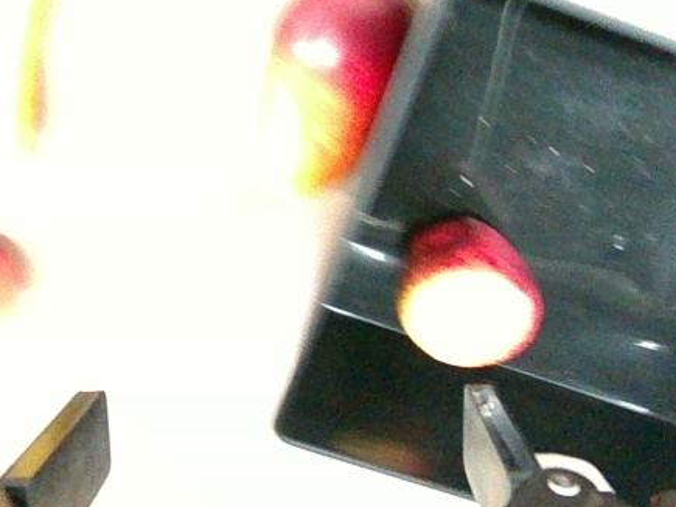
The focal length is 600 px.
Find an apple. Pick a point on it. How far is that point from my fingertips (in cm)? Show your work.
Where the fingertips would meet: at (290, 401), depth ~ 16.4 cm
Apple: at (471, 293), depth ~ 29.2 cm
Forward = object depth - fingertip depth = 29.2 - 16.4 = 12.8 cm
Right of the fingertips ~ 8.0 cm
Down from the fingertips ~ -0.4 cm
Total distance = sqrt(forward**2 + right**2 + down**2) = sqrt(12.8**2 + 8.0**2 + (-0.4)**2) = 15.1 cm
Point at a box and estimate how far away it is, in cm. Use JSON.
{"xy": [634, 196], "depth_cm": 33.1}
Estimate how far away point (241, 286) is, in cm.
38.6
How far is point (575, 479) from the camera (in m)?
0.104
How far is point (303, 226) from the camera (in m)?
0.362
